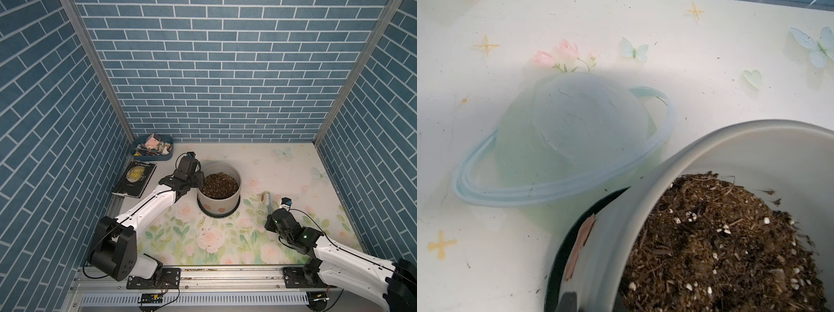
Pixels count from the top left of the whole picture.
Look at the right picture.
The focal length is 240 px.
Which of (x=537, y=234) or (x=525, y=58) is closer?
(x=537, y=234)

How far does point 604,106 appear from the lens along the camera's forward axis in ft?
0.996

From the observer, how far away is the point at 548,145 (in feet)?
0.862

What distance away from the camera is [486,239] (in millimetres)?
213

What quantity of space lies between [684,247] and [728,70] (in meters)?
0.324

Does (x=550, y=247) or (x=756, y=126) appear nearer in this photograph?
(x=756, y=126)

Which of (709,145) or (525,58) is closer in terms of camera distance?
(709,145)

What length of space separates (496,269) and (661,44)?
34.7 cm

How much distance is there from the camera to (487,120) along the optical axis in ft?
0.809

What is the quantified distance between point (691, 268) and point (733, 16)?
43.4 centimetres

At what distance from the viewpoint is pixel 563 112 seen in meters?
0.281

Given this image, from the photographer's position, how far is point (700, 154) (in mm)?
99

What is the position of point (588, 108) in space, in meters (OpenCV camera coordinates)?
(-0.048, -0.055, 0.295)

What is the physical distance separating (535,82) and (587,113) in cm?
7.3

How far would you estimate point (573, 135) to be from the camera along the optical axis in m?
0.276

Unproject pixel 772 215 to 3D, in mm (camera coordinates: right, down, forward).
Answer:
(99, 39, 182)

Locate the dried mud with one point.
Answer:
[581, 244]

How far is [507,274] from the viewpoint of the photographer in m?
0.211
